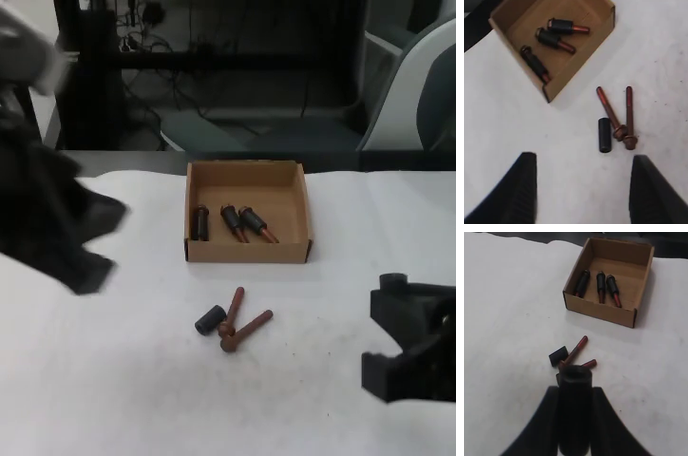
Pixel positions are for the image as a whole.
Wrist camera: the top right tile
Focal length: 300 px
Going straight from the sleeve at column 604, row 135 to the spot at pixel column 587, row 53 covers 0.125m.
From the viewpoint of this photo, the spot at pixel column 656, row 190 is 0.094m away.
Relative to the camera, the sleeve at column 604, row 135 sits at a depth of 0.389m.
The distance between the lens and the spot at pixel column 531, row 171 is 0.104m.
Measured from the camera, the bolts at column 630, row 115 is 0.395m away.
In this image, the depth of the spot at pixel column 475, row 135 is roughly 0.433m.
